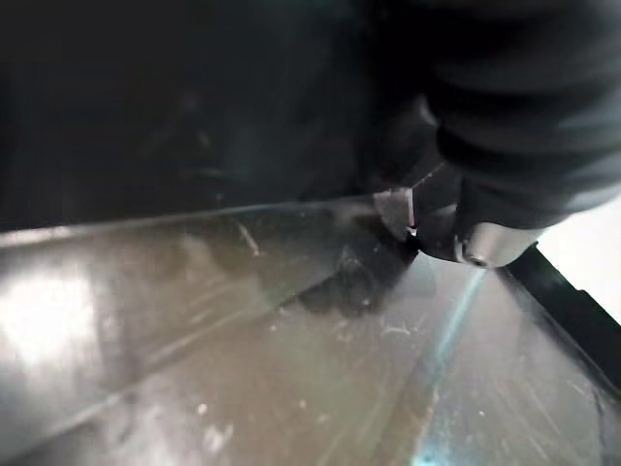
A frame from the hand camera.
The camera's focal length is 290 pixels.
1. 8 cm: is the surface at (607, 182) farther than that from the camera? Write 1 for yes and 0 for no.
0
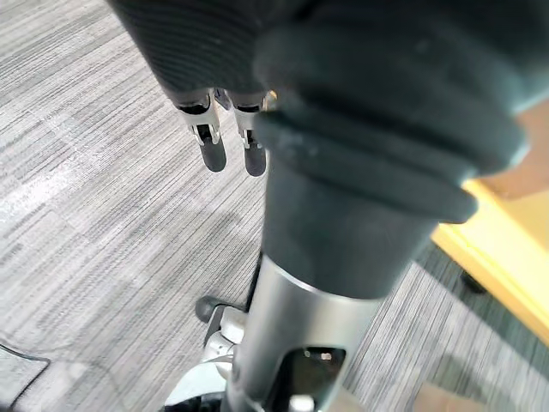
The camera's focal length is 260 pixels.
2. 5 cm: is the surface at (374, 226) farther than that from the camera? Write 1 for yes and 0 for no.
1
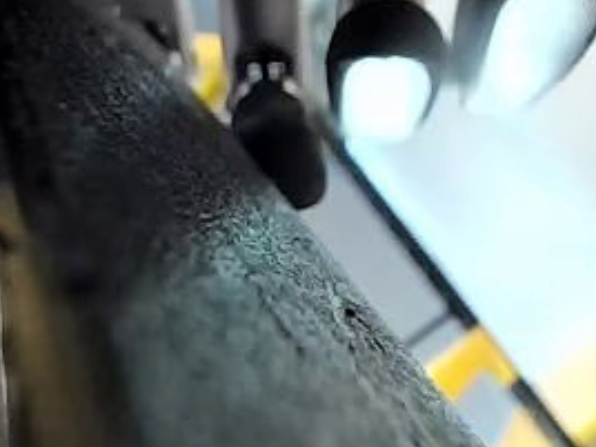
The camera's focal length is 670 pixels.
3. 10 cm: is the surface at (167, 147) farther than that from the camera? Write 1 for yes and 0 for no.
0
